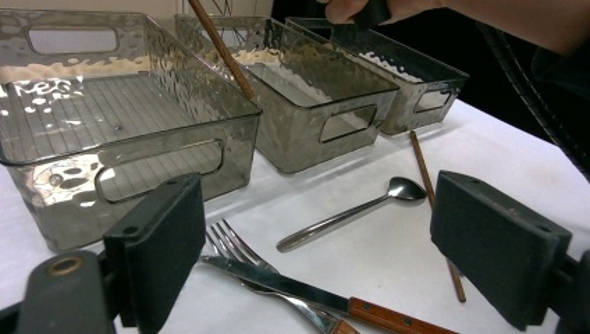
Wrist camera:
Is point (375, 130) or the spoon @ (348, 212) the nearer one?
the spoon @ (348, 212)
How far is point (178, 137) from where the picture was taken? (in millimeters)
193 millimeters
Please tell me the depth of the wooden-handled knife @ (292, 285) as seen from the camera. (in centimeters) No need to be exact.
20 centimeters
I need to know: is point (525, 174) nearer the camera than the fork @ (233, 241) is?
no
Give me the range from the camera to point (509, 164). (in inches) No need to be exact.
16 inches
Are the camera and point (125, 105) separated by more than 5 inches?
yes
